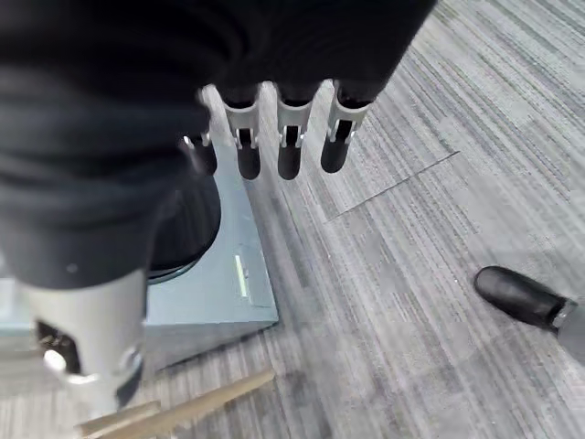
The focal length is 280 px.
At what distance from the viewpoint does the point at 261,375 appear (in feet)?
2.048

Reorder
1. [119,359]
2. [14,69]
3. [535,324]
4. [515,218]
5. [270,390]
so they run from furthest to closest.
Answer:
[270,390] > [515,218] > [535,324] > [119,359] > [14,69]

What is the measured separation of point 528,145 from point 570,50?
0.706ft

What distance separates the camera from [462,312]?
510mm

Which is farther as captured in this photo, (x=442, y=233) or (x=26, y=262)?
(x=442, y=233)

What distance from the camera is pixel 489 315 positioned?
19.32 inches

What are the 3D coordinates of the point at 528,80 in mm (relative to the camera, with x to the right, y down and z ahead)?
(479, -306, 562)

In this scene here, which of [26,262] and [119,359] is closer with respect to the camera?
[26,262]

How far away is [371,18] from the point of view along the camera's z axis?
0.210ft

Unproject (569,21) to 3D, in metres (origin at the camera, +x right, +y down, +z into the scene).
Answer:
(0.566, -0.428, 0.552)

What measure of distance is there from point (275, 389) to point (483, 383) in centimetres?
40.2

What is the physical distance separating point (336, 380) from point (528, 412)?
12.16 inches

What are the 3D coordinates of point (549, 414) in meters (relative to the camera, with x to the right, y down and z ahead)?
(0.395, 0.268, 0.423)

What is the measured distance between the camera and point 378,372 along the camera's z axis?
1.812 ft

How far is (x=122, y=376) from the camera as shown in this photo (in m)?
0.098

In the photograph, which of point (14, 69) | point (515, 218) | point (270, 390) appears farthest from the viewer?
point (270, 390)

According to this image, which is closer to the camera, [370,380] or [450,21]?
[370,380]

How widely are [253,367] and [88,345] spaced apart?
667mm

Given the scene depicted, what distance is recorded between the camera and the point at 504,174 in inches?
21.14

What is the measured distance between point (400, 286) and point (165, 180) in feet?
1.891

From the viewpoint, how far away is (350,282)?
621 millimetres

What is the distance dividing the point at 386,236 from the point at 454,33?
511 millimetres

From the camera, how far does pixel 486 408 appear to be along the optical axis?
461 mm
